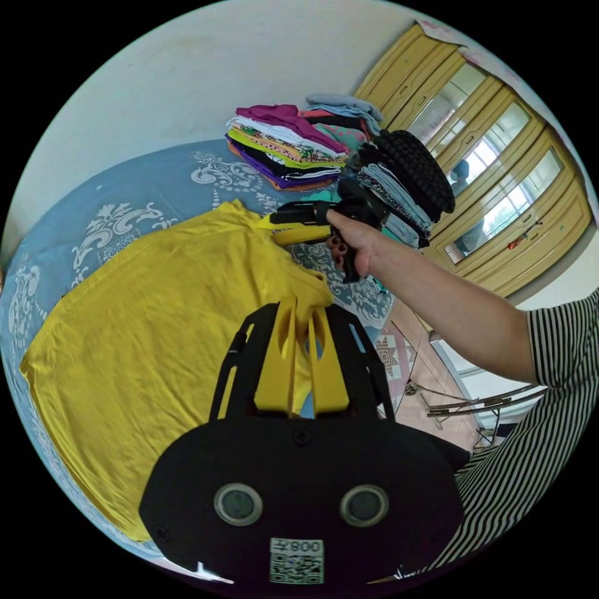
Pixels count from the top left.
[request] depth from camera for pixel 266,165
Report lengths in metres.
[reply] Approximately 0.564 metres.
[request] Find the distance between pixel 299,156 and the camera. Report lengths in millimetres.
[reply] Approximately 502 millimetres.
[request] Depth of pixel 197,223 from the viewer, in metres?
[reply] Approximately 0.407 metres.
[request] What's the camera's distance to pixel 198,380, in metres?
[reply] Approximately 0.280 metres.
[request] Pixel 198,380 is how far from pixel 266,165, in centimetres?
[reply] Approximately 75.8 centimetres.
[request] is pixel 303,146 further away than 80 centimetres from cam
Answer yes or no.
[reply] No.
